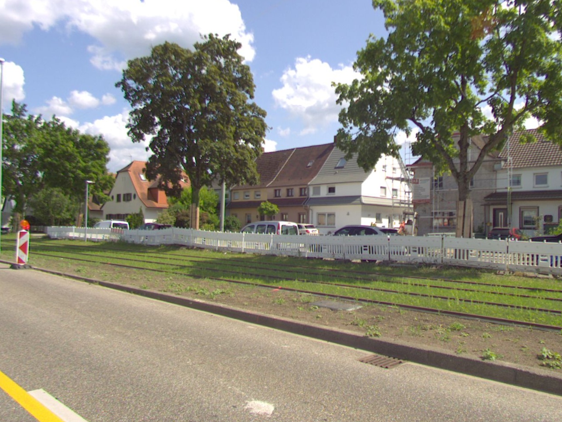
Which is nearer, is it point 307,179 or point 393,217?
point 393,217

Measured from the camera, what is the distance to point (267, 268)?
1647 cm

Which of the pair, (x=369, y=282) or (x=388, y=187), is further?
(x=388, y=187)

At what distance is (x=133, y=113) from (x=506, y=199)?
25470 mm

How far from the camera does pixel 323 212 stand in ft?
141

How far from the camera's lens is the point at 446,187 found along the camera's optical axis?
33.9 meters

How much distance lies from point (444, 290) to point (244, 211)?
4212cm

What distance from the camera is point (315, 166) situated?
4736 centimetres

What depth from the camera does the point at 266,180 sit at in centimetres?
5128

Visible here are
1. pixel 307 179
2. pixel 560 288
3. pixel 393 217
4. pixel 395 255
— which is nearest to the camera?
pixel 560 288

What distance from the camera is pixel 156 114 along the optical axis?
26.1m

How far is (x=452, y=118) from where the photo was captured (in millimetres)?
18237

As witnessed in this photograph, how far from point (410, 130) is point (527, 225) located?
59.6ft

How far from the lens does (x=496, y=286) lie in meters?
11.2

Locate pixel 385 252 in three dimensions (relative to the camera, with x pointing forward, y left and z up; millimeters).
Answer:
(17477, -4201, -1629)

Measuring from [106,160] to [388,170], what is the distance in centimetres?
2600

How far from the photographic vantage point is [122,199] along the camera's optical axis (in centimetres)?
6442

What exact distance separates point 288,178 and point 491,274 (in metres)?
36.5

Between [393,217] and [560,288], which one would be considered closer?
[560,288]

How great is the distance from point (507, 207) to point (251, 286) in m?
25.6

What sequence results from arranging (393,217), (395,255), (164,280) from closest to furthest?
(164,280)
(395,255)
(393,217)

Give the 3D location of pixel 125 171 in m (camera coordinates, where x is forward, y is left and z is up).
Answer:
(64.96, 21.42, 5.37)

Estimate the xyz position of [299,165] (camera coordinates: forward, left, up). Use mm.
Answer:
(49744, -2096, 4902)
